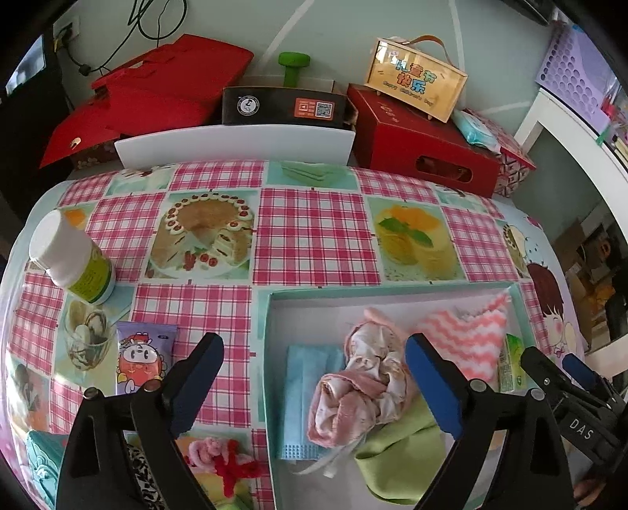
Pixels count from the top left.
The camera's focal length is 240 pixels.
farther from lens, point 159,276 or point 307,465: Point 159,276.
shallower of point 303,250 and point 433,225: Point 303,250.
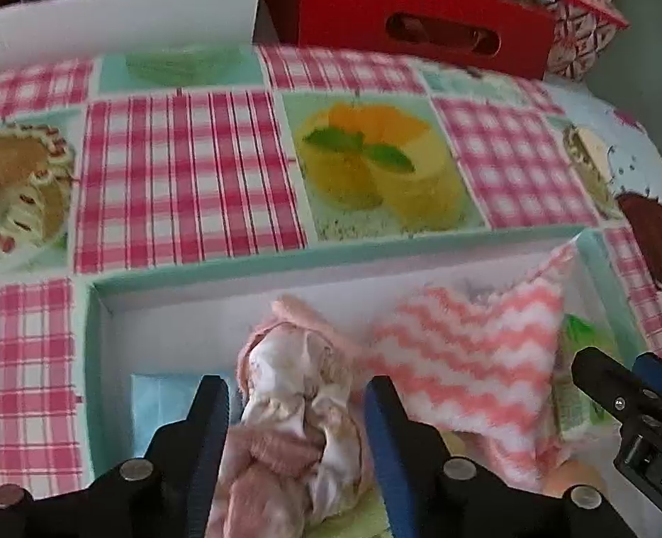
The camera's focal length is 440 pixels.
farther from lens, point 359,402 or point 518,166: Point 518,166.
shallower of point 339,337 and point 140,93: Point 339,337.
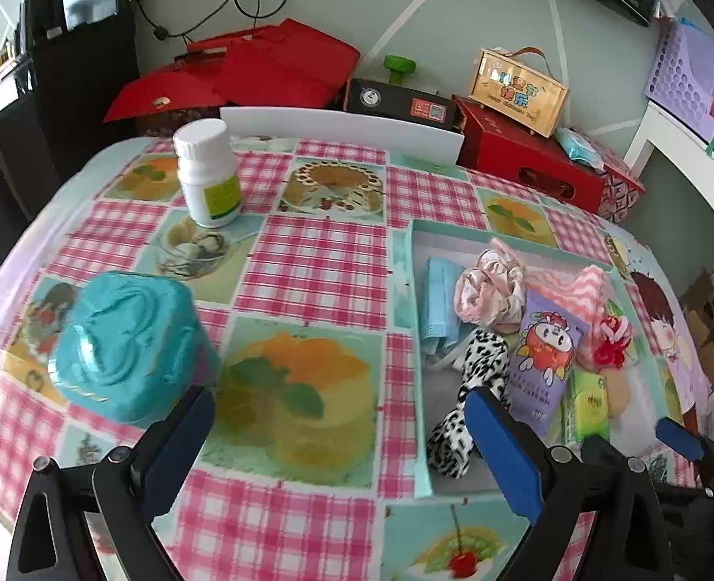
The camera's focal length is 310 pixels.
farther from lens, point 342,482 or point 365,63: Point 365,63.
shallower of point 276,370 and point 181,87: Point 276,370.
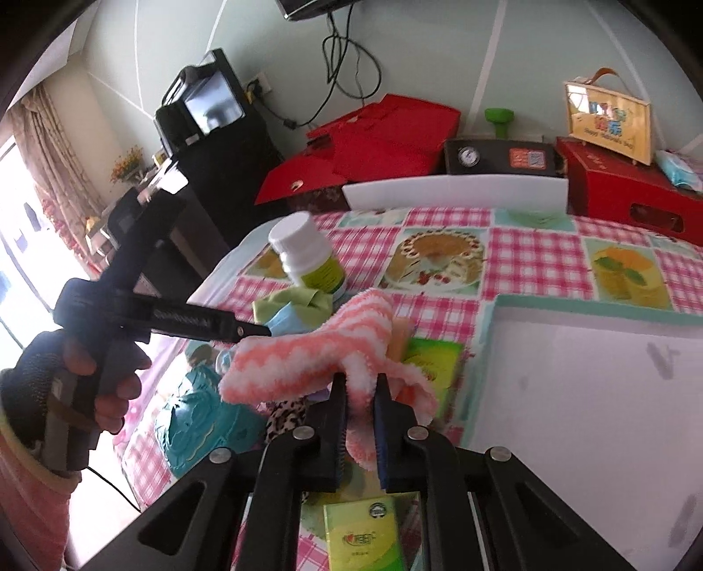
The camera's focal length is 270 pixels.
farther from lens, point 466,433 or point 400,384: Point 466,433.
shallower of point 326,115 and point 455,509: Point 455,509.
